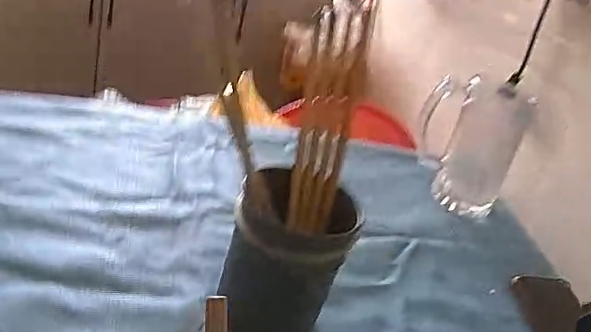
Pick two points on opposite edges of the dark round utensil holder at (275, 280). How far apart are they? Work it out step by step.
Real size: about 7.0 cm
Opposite edges: (231, 241), (333, 280)
Apparent size = sqrt((333 - 231)^2 + (280 - 241)^2) = 109 px
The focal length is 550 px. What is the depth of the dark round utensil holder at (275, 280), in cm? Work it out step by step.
Depth = focal length * real size / apparent size = 550 * 7.0 / 109 = 35.3 cm
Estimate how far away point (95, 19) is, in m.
1.432
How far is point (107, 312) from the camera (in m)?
0.372
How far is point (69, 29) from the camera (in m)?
1.441
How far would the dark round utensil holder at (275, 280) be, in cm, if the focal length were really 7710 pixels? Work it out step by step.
Depth = focal length * real size / apparent size = 7710 * 7.0 / 109 = 495.1 cm
